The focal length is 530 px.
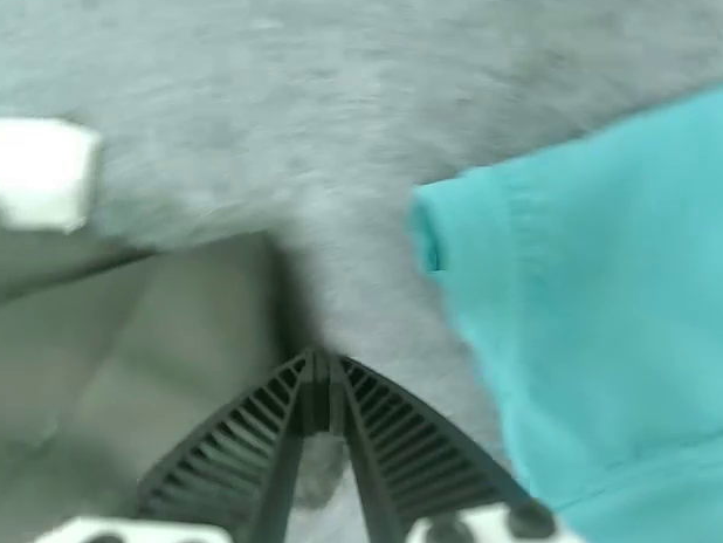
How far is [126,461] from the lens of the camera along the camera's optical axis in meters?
0.16

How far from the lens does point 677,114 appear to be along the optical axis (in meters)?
0.20

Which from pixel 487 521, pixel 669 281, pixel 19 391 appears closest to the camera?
pixel 487 521

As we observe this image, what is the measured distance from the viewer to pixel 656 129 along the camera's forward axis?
0.20 metres

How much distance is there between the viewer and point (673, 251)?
7.82 inches

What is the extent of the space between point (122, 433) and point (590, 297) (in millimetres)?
170

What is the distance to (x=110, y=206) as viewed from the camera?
231 millimetres

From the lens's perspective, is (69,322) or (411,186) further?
(411,186)

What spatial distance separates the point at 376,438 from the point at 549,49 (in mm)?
177

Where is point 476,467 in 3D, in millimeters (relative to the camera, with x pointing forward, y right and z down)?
(89, 19, 33)

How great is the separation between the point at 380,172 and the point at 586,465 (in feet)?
0.45

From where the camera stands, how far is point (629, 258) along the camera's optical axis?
201mm

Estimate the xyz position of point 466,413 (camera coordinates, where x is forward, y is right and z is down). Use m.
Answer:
(0.206, 0.041, 0.055)

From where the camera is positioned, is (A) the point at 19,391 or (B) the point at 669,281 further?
(B) the point at 669,281

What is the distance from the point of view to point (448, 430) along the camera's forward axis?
0.10m

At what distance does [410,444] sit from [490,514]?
0.02 metres

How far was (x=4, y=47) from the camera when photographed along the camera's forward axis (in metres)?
0.24

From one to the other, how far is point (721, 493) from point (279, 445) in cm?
18.3

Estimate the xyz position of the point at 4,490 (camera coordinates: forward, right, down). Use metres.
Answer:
(0.145, -0.099, 0.061)

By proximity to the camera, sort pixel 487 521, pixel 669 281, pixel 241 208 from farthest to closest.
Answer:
1. pixel 241 208
2. pixel 669 281
3. pixel 487 521

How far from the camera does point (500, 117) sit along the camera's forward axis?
21.1 cm

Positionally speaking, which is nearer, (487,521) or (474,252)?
(487,521)

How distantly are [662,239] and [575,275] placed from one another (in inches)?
1.34
